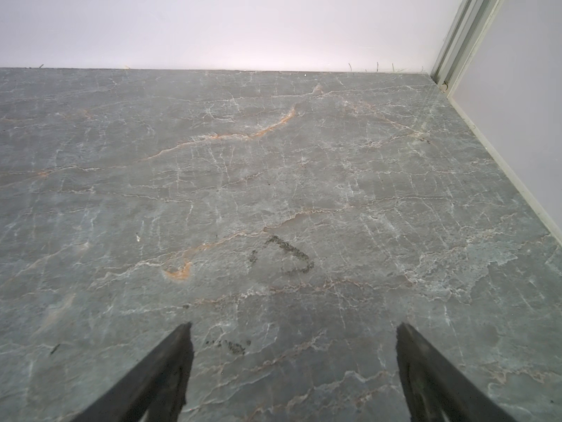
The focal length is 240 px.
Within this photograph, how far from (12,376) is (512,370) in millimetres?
294

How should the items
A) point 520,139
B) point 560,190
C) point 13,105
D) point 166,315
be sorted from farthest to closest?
point 13,105 > point 520,139 > point 560,190 > point 166,315

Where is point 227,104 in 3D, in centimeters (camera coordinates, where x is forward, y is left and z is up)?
(30.6, 6.8, 12.9)

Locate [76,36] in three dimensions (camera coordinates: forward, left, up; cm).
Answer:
(36.1, 30.3, 24.2)

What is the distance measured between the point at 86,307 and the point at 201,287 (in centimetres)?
7.4

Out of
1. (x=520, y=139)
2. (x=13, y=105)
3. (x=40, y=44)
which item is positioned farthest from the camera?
(x=40, y=44)

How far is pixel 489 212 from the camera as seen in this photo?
20.6 centimetres

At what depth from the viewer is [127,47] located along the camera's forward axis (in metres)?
0.368

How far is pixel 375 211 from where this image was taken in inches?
8.18

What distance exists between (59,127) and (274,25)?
303 millimetres

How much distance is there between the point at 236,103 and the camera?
1.009ft

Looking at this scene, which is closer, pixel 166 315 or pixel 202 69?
pixel 166 315

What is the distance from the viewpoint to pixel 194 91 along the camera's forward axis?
0.325 meters

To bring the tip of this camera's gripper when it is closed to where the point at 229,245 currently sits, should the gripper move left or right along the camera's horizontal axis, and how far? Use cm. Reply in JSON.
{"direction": "left", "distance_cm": 4.4}

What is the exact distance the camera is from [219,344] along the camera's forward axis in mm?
152

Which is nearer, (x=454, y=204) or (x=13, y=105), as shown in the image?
(x=454, y=204)

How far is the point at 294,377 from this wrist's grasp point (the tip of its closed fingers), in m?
0.063

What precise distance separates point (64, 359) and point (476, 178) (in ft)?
1.166

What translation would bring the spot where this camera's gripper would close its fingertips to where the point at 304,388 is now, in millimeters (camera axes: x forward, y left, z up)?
(43, -9, -48)

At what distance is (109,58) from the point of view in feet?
1.234

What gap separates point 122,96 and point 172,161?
15.4 cm

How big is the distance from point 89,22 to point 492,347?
0.568 meters

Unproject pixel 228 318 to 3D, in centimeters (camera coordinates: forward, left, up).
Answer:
(16.1, 3.4, -6.6)

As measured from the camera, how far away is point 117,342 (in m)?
0.155

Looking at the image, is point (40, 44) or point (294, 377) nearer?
point (294, 377)

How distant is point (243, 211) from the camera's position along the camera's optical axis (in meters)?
0.210

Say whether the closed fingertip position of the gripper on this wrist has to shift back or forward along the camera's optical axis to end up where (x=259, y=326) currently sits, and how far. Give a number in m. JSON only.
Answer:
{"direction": "forward", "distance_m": 0.062}
